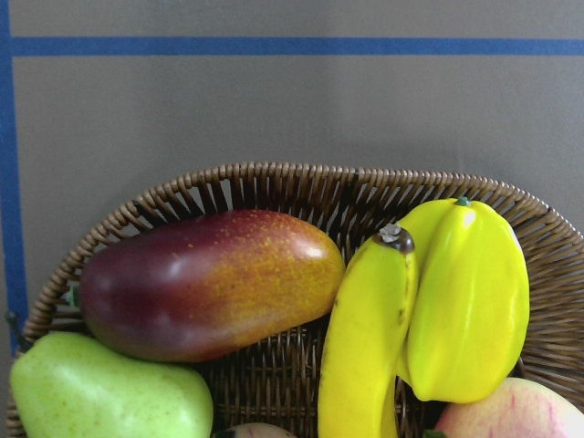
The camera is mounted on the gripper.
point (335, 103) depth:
24.7 centimeters
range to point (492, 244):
18.2 centimeters
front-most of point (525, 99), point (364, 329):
point (364, 329)
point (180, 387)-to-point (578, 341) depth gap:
6.6 centimeters
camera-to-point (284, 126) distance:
24.2 centimeters
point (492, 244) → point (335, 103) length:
11.9 centimeters
